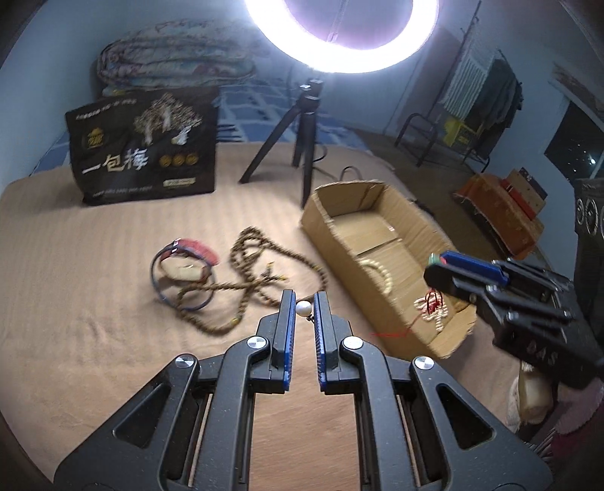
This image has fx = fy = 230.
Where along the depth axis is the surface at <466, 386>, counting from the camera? 8.8 in
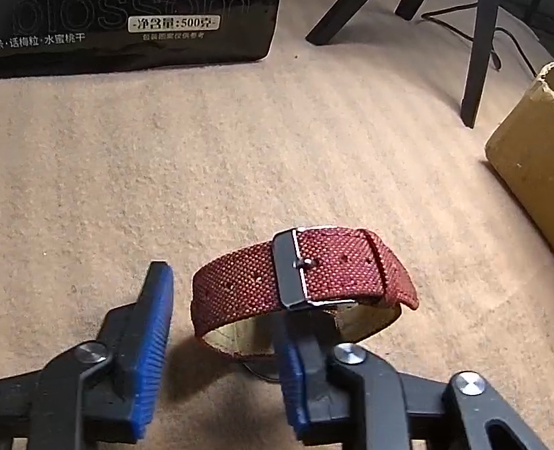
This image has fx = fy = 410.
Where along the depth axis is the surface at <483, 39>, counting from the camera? 8.9 in
